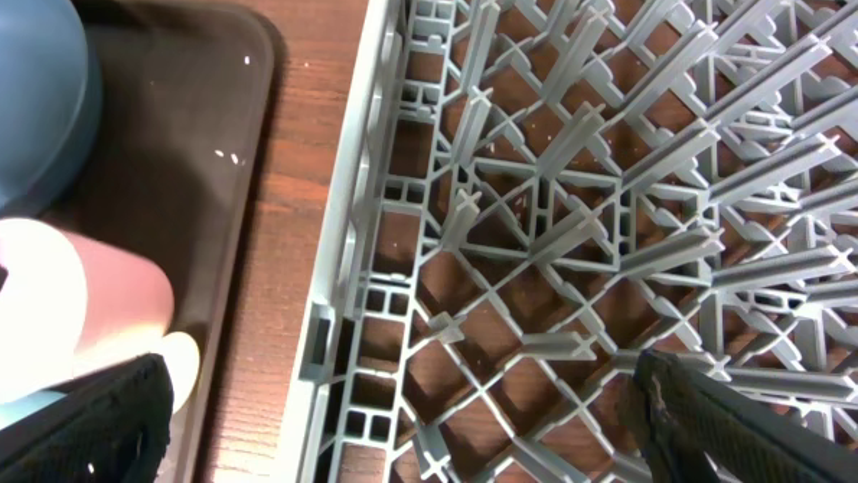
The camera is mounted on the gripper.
(1) How far across, left or right, is the brown tray at (155, 201) from the jaws? No need to be exact.
Solution: left: 154 mm
(2) How far off are the gripper fingertips from the pink cup at (77, 316)? No need to be exact.
Solution: 161 mm
(3) How far ahead along the tool axis is the brown tray at (155, 201) from the TCP? No need to be exact.
Solution: 206 mm
